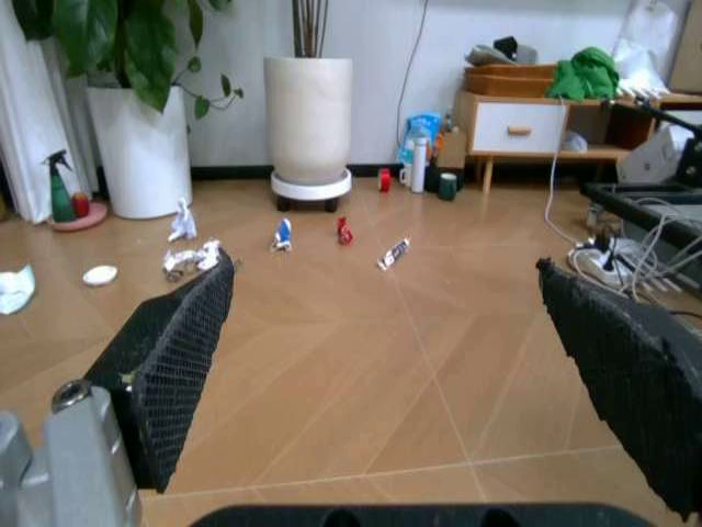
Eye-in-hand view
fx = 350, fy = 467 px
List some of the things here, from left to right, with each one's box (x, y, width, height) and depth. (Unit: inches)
1. crumpled white paper: [0, 265, 35, 50]; 39.8 in
2. green spray bottle: [45, 149, 31, 74]; 55.2 in
3. white round lid: [82, 265, 35, 22]; 44.1 in
4. white plant pot: [88, 87, 104, 131]; 57.1 in
5. crumpled white paper: [162, 239, 58, 42]; 46.2 in
6. crumpled white paper: [168, 198, 29, 45]; 54.2 in
7. white plant pot: [264, 58, 88, 128]; 57.1 in
8. blue candy wrapper: [271, 218, 21, 33]; 53.0 in
9. red candy wrapper: [337, 216, 16, 30]; 54.0 in
10. blue candy wrapper: [376, 238, 34, 33]; 50.9 in
11. red tape roll: [378, 168, 12, 24]; 73.4 in
12. white bottle: [411, 137, 17, 56]; 71.9 in
13. dark green mug: [438, 172, 19, 29]; 68.9 in
14. green cloth: [547, 47, 73, 54]; 69.1 in

